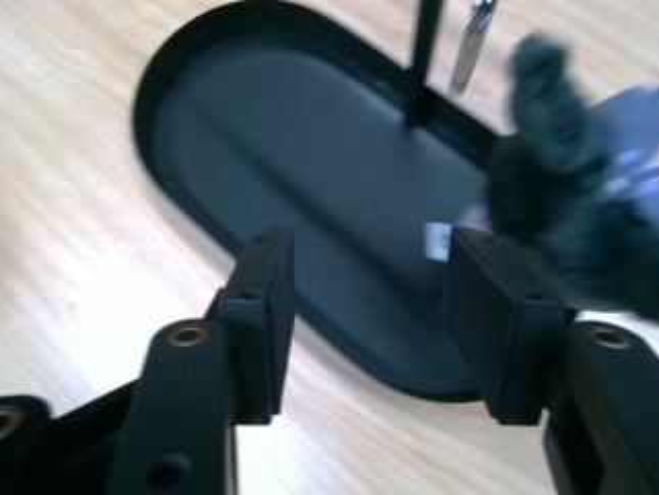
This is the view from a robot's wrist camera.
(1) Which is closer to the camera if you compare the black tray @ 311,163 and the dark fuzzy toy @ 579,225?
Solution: the dark fuzzy toy
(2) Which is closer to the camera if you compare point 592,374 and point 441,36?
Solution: point 592,374
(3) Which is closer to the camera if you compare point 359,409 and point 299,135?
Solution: point 359,409
